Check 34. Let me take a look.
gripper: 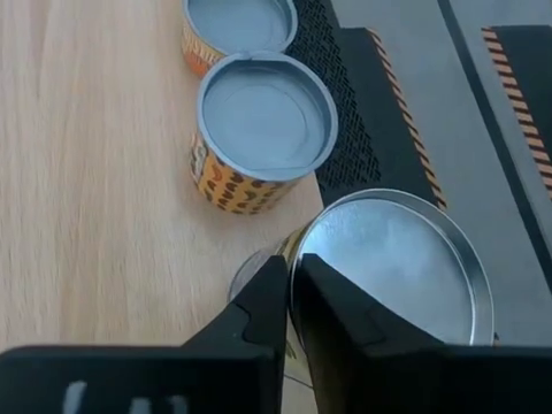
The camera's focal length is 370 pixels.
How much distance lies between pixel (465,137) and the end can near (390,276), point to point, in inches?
42.7 inches
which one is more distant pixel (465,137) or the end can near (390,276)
Pixel (465,137)
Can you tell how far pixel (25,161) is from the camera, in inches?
7.2 inches
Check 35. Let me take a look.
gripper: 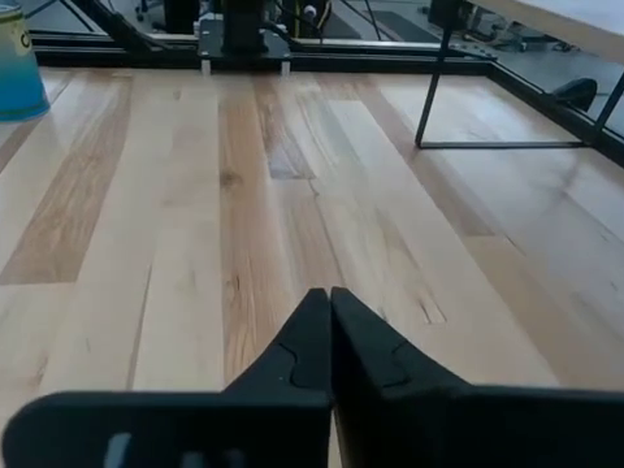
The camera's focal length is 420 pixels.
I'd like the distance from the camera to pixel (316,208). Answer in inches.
13.0 inches
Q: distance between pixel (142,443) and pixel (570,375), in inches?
9.8 inches
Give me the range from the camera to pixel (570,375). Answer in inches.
9.0 inches
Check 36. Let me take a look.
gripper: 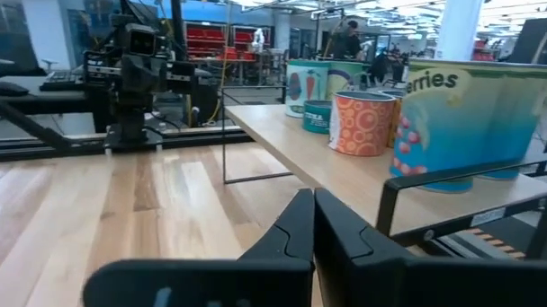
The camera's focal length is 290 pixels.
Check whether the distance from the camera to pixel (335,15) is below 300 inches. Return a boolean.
True
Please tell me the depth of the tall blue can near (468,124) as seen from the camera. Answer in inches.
8.4 inches
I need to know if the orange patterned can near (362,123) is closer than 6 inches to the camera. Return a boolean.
False
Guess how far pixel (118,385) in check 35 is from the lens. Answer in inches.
7.8 inches
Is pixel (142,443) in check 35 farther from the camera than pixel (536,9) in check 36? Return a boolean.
False
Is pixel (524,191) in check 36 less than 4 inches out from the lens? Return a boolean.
False
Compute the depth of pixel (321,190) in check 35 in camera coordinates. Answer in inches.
13.8 inches
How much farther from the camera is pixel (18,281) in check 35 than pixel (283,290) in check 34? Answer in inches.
6.3 inches
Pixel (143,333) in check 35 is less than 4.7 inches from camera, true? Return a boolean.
False
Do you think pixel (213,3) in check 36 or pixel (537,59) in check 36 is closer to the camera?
Pixel (537,59) in check 36
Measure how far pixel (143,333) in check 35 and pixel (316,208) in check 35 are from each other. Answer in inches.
6.3 inches
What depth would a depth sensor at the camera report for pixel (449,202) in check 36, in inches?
8.1 inches
